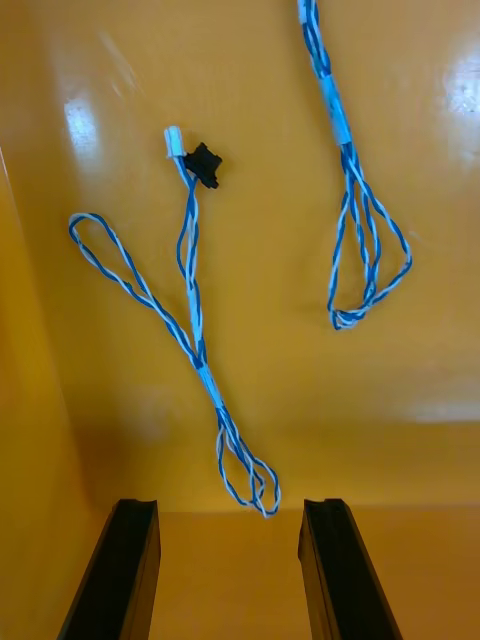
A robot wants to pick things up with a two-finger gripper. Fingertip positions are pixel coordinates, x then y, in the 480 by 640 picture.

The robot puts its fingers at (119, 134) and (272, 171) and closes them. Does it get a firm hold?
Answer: Yes

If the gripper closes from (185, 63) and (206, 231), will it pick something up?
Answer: No

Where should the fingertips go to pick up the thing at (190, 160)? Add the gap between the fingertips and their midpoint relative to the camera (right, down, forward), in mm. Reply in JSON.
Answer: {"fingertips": [[137, 147], [252, 170]], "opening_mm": 38, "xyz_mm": [-12, -52, 126]}

